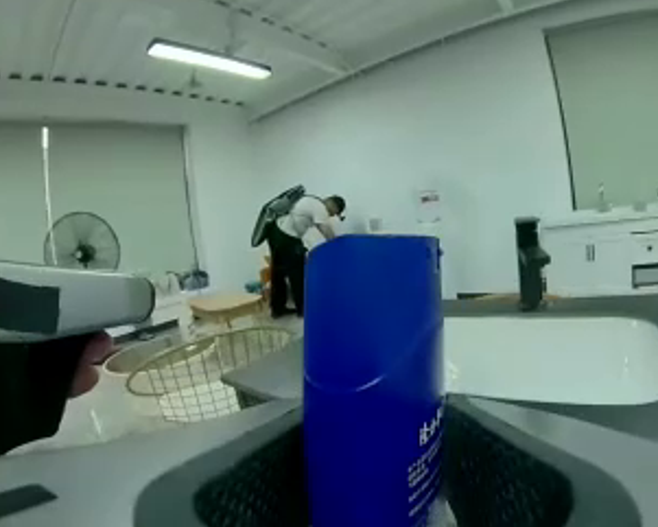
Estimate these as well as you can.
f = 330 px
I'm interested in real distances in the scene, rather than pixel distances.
- measured distance pixel (311,99) to pixel (379,200): 5.4 feet
- pixel (429,16) observed depth: 8.1 feet
- far object pixel (396,84) vs pixel (182,189): Pixel (182,189)
- nearer of pixel (536,18) and pixel (235,77): Pixel (536,18)
- camera depth of pixel (379,200): 11.6 feet
